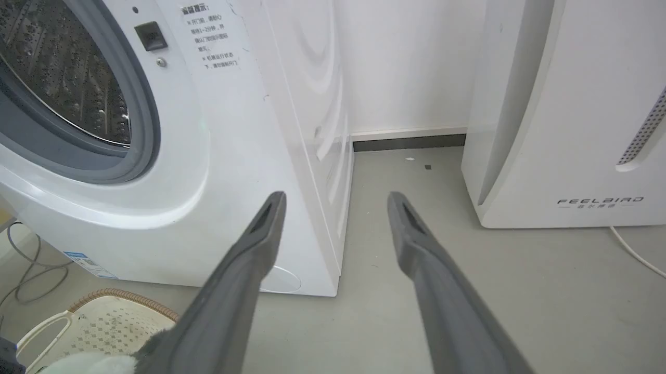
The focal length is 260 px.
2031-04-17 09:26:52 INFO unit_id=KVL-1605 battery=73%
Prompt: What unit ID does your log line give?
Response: The unit ID in the log line is KVL-1605.

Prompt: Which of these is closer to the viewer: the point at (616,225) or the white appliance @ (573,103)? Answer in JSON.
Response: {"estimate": "white appliance @ (573,103)"}

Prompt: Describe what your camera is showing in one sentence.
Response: Between the two gripper fingers is a grey floor, with a white front-loading washing machine and a basket on the left and a white machine labelled FEELBIRD on the right.

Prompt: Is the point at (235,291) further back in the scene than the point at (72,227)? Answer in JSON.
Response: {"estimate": false}

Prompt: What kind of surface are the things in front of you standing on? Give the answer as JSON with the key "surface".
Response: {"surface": "smooth grey floor"}

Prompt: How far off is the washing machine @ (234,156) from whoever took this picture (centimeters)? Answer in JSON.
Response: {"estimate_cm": 27.9}

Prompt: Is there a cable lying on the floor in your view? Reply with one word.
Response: Yes

